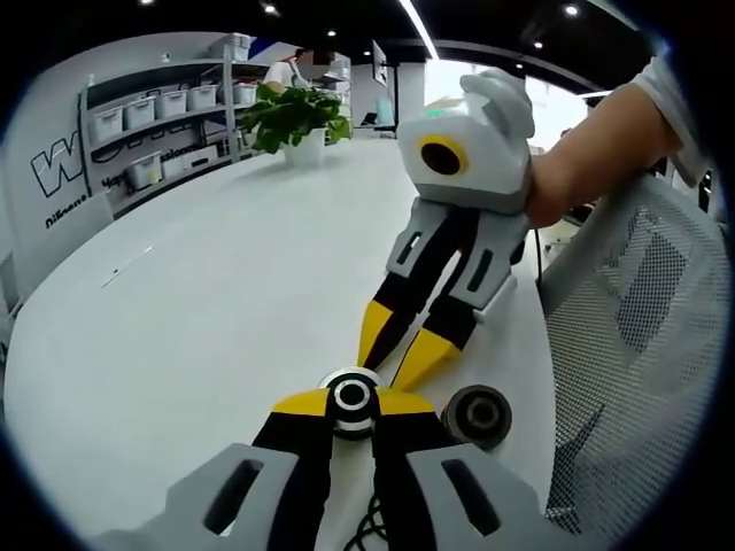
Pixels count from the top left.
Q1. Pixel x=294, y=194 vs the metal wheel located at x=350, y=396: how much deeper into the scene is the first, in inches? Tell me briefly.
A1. Close to 13.6 in.

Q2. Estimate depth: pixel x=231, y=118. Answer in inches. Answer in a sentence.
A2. Its depth is about 66.4 in.

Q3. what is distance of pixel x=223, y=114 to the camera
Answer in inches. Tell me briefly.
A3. 74.7 in or so.

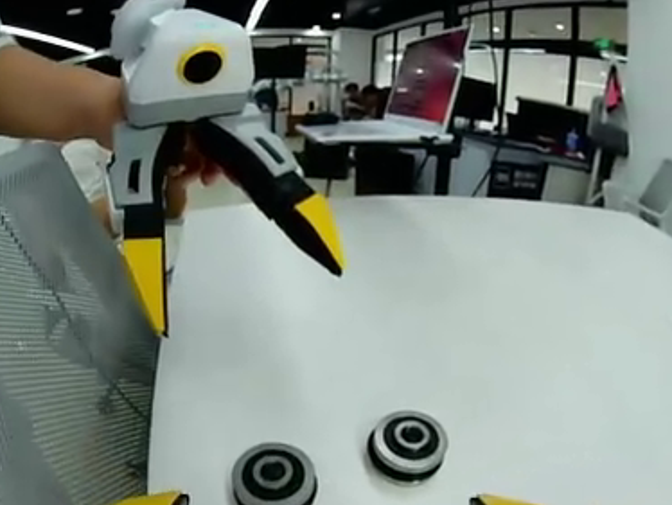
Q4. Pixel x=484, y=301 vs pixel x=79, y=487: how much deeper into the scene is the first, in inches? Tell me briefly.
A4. Close to 7.8 in.

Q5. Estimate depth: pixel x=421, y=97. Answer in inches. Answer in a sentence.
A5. Its depth is about 30.4 in.

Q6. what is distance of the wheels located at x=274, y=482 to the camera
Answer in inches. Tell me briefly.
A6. 6.0 in or so.

